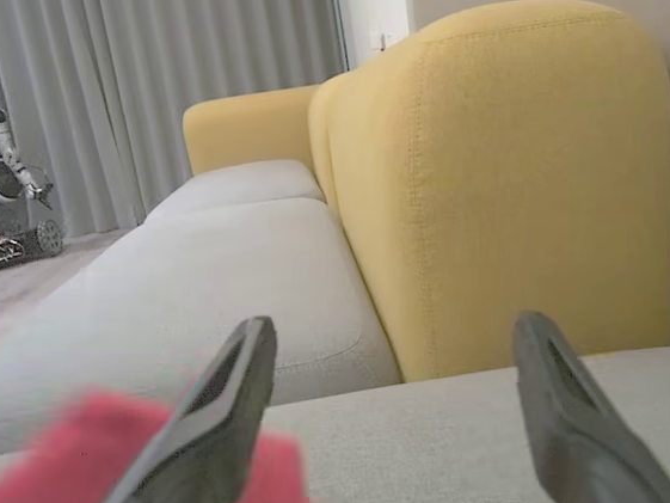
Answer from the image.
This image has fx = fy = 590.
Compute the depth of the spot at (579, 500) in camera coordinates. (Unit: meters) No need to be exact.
0.07m
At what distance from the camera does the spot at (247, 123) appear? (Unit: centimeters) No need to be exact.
290cm
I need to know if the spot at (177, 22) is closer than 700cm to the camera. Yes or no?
yes
